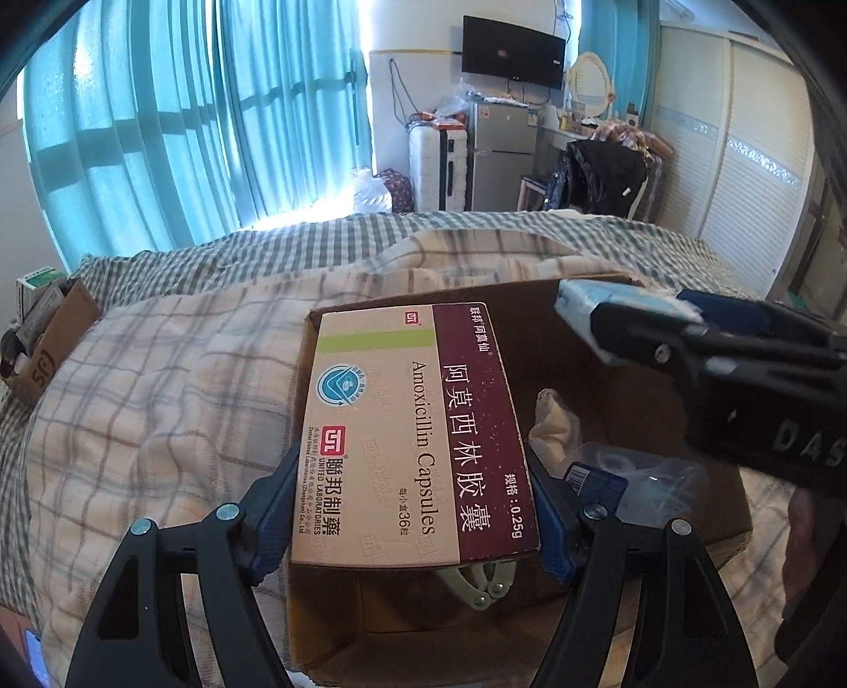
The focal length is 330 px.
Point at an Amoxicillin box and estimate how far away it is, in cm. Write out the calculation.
Position in the image: (408, 440)
Edges: (301, 441), (518, 433)
Size in pixels = √((518 − 301)² + (441 − 433)²) = 217 px
Real size ≈ 7.1 cm
Depth = focal length × real size / size in pixels = 330 × 7.1 / 217 = 10.8 cm
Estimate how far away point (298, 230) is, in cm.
43.9
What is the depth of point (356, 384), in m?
0.116
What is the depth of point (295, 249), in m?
0.407
